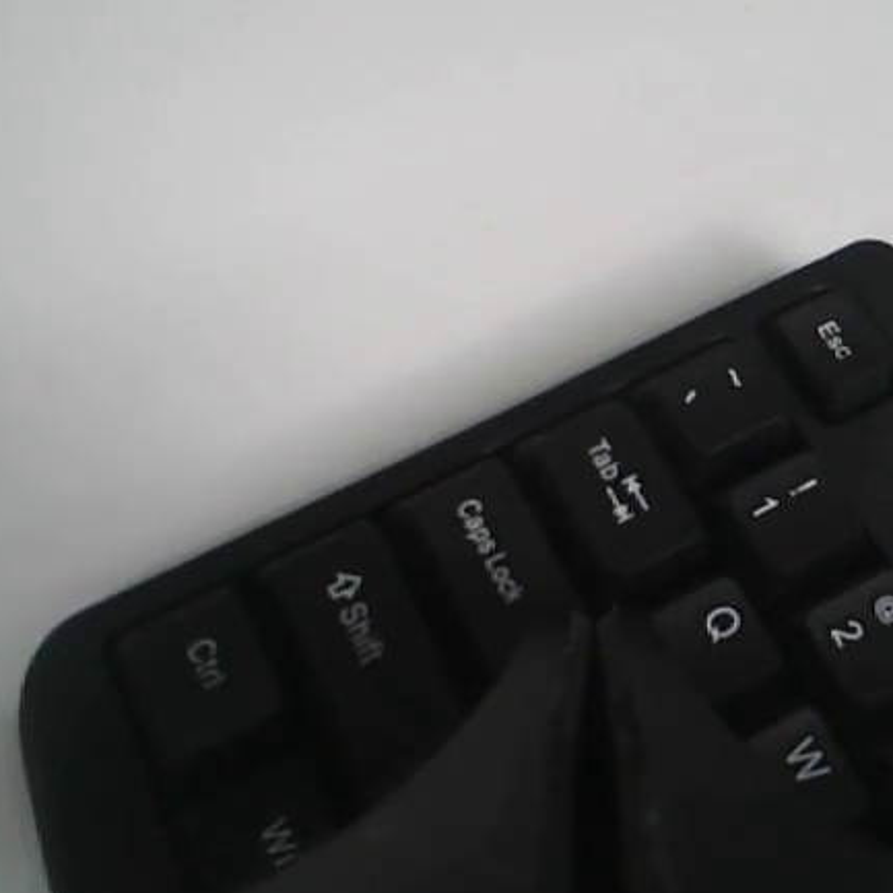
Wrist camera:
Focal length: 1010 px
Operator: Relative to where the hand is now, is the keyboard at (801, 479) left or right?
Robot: right
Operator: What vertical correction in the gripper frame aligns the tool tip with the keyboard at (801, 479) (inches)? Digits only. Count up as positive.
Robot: 0.9
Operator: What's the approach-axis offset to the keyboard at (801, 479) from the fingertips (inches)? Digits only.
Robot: 1.0
